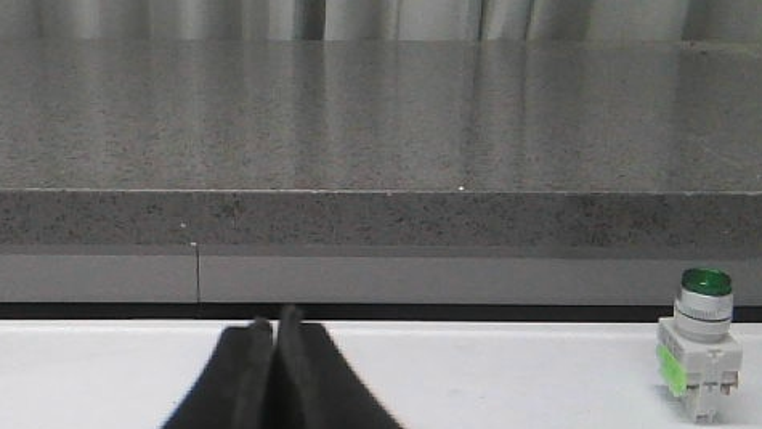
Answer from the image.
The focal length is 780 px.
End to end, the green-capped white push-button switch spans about 3.4 inches.
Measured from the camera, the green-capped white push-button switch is 16.6 inches away.
